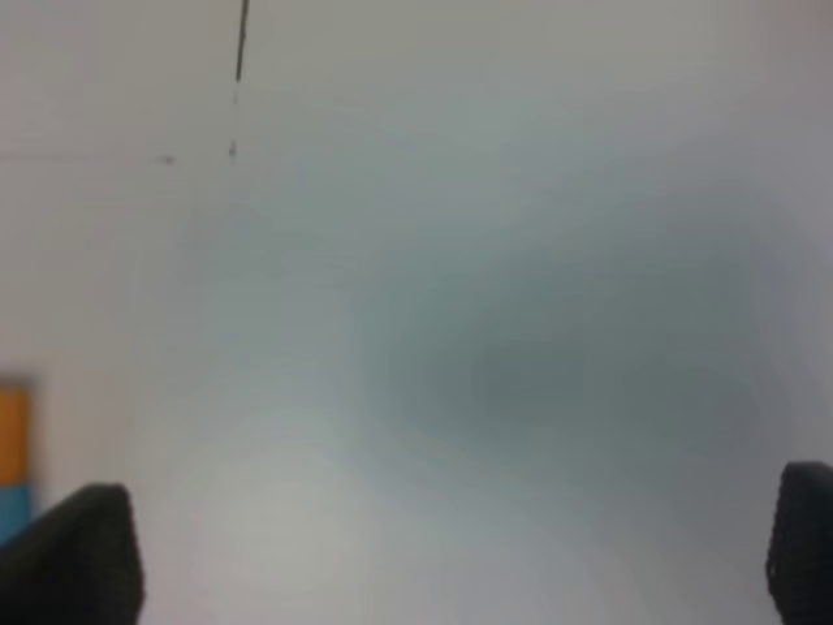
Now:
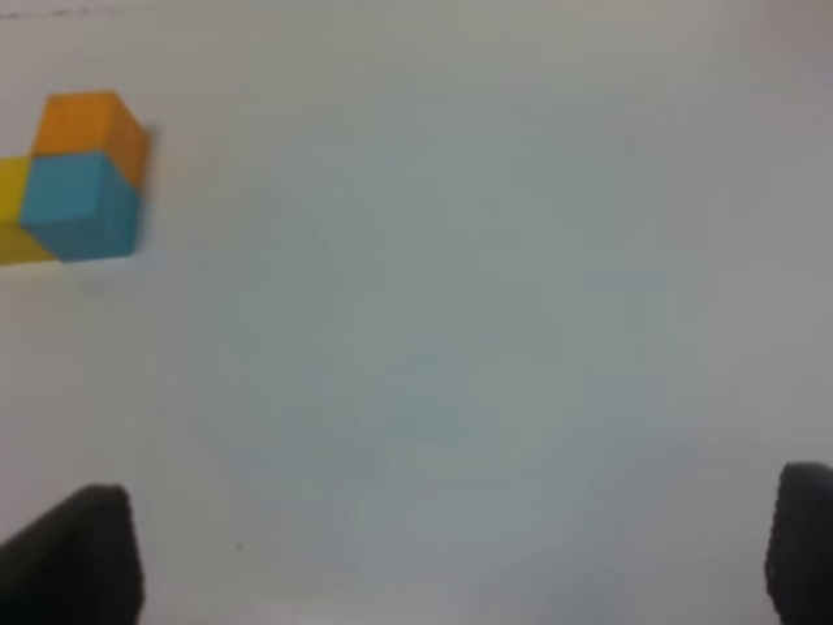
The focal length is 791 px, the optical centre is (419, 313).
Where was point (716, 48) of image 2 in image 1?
[768, 285]
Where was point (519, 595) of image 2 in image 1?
out of view
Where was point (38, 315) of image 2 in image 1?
out of view
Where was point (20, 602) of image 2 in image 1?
on the gripper
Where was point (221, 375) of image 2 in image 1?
out of view
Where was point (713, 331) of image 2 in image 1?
out of view
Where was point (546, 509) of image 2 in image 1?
out of view
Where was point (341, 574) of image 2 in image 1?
out of view
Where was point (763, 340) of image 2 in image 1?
out of view
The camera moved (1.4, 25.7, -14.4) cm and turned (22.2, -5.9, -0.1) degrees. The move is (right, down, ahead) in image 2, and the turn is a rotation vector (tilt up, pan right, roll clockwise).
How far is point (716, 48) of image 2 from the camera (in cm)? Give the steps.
Match in image 1: (768, 285)
Lens distortion: small
With the camera's turn undone = (768, 285) rotated by (-22.2, 5.9, 0.1) degrees = (899, 612)
Parallax in y = 612 - 48 = 564 px
Pixels from centre = 612 - 313 = 299 px
Depth = (focal length * move down - pixels from centre * move ahead) / parallax = (791 * 25.7 - 299 * (-14.4)) / 564 = (20328.7 - (-4305.6)) / 564 = 24634.3 / 564 = 43.7 cm
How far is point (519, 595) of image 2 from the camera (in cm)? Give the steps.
Match in image 1: out of view, so can't triangulate
Depth ≈ 30.6 cm
